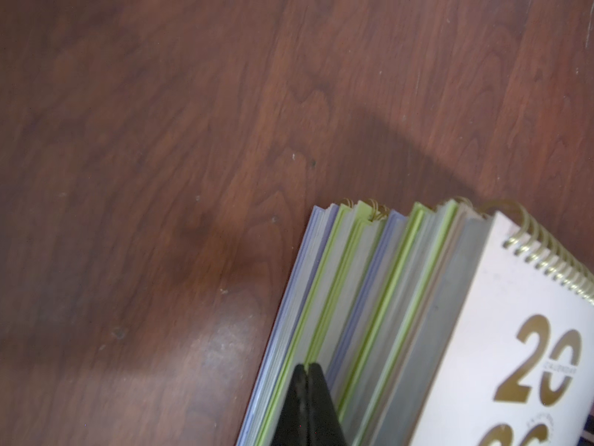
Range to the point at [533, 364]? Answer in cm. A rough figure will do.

10cm.

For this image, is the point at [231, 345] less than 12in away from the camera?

Yes.

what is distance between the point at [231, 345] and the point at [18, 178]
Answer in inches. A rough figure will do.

4in.

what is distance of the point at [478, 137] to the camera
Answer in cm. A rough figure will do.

19cm.

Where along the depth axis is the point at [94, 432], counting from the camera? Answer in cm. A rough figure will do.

11cm.

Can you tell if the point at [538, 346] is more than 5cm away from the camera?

Yes.

